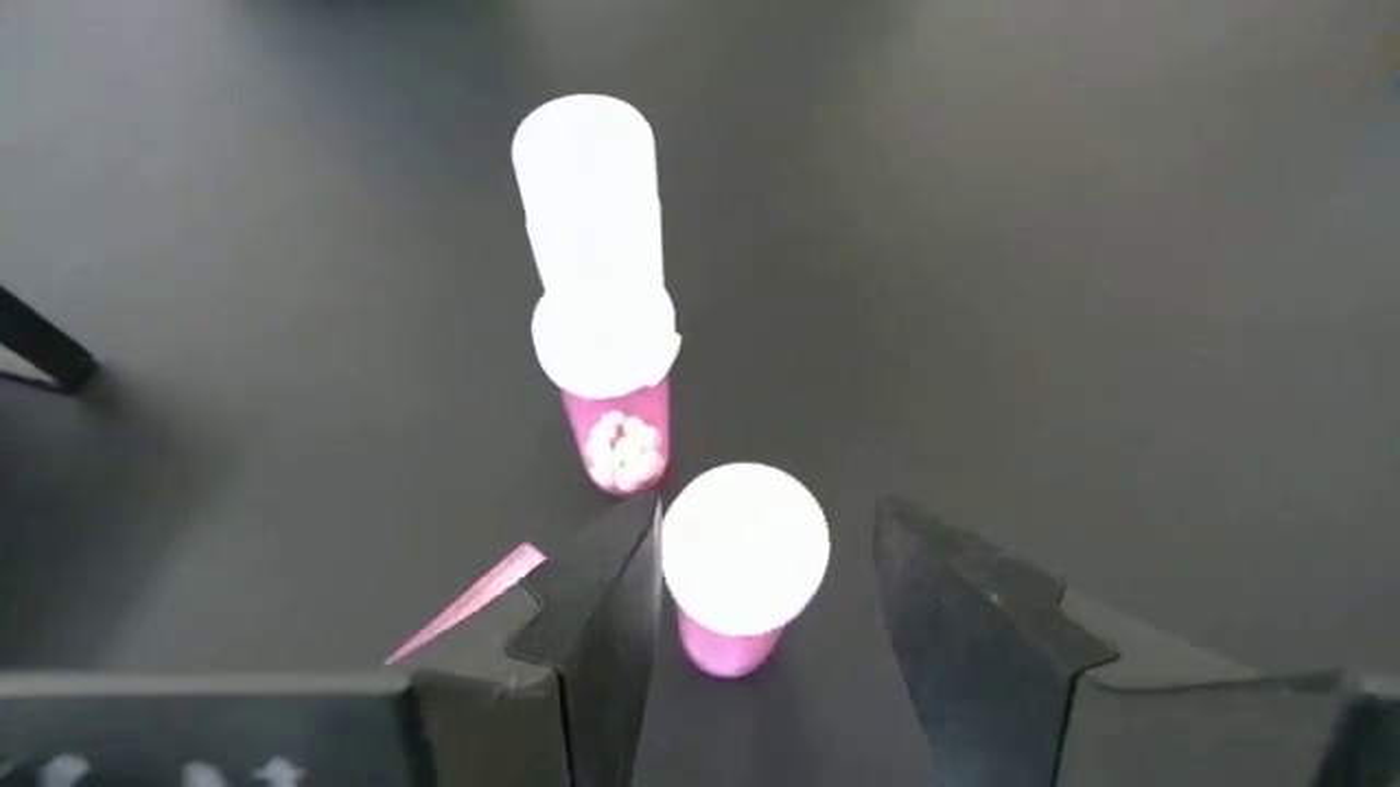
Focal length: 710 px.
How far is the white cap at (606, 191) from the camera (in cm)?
16.3
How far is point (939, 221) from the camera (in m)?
0.228
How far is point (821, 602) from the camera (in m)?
0.166
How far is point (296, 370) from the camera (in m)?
0.194
